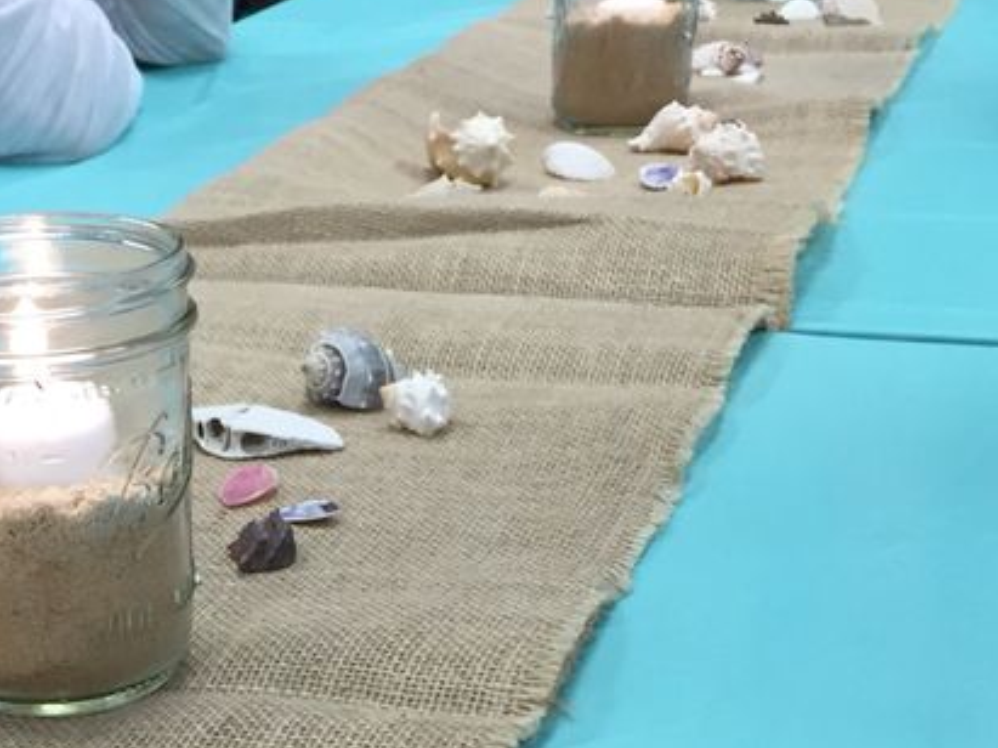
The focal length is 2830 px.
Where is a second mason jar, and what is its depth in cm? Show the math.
Pixel: (42, 452)
Endpoints: (23, 219), (61, 710)
Apparent size = sqrt((61 - 23)^2 + (710 - 219)^2) = 492 px
Real size ≈ 12.5 cm
Depth = focal length * real size / apparent size = 2830 * 12.5 / 492 = 71.9 cm
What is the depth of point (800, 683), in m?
0.723
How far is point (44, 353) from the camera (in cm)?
71.8
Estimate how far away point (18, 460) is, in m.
0.708
